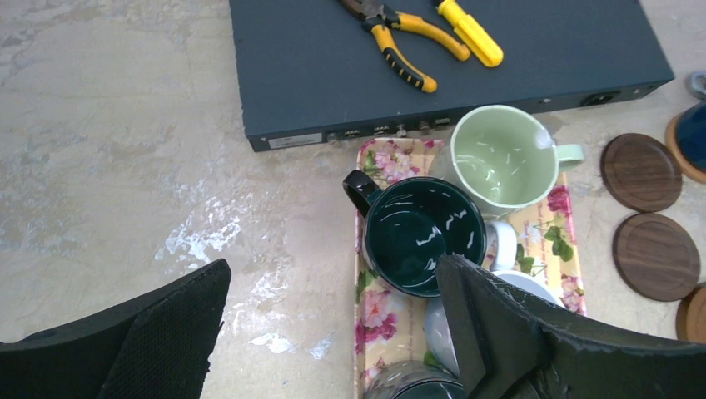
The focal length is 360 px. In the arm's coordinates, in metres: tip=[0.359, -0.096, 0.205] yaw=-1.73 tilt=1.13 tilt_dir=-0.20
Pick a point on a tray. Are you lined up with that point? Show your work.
Tray: at (393, 158)
Going straight down, the gripper lands at: (332, 291)
Offset right in the picture ≈ 0.059 m
Offset up in the picture ≈ 0.131 m
Picture right, in the arm's axes = (cos(yaw), sin(yaw)) = (cos(-1.73), sin(-1.73)) = (-0.159, -0.987)
Picture up, in the arm's axes = (-sin(yaw), cos(yaw)) = (0.987, -0.159)
Move = offset right × picture right + offset up × picture up = 0.059 × (-0.159, -0.987) + 0.131 × (0.987, -0.159) = (0.120, -0.079) m
Target = tip + move = (0.359, -0.096) + (0.120, -0.079) = (0.479, -0.175) m
Length of the move = √(0.120² + (-0.079)²) = 0.144 m
Lined up (within 0.02 m)? 0.144 ≥ 0.02, so no
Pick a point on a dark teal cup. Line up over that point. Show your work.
Dark teal cup: at (422, 224)
Going straight down, the gripper lands at: (332, 291)
Offset right in the picture ≈ 0.081 m
Offset up in the picture ≈ 0.058 m
Picture right, in the arm's axes = (cos(yaw), sin(yaw)) = (cos(-1.73), sin(-1.73)) = (-0.159, -0.987)
Picture up, in the arm's axes = (-sin(yaw), cos(yaw)) = (0.987, -0.159)
Move = offset right × picture right + offset up × picture up = 0.081 × (-0.159, -0.987) + 0.058 × (0.987, -0.159) = (0.044, -0.089) m
Target = tip + move = (0.359, -0.096) + (0.044, -0.089) = (0.403, -0.185) m
Length of the move = √(0.044² + (-0.089)²) = 0.099 m
Lined up before the move (within 0.02 m)? 0.099 ≥ 0.02, so no
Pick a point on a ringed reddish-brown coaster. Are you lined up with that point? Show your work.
Ringed reddish-brown coaster: at (640, 172)
Going straight down, the gripper lands at: (332, 291)
Offset right in the picture ≈ 0.328 m
Offset up in the picture ≈ 0.123 m
Picture right, in the arm's axes = (cos(yaw), sin(yaw)) = (cos(-1.73), sin(-1.73)) = (-0.159, -0.987)
Picture up, in the arm's axes = (-sin(yaw), cos(yaw)) = (0.987, -0.159)
Move = offset right × picture right + offset up × picture up = 0.328 × (-0.159, -0.987) + 0.123 × (0.987, -0.159) = (0.069, -0.343) m
Target = tip + move = (0.359, -0.096) + (0.069, -0.343) = (0.428, -0.439) m
Length of the move = √(0.069² + (-0.343)²) = 0.350 m
Lined up (within 0.02 m)? 0.350 ≥ 0.02, so no
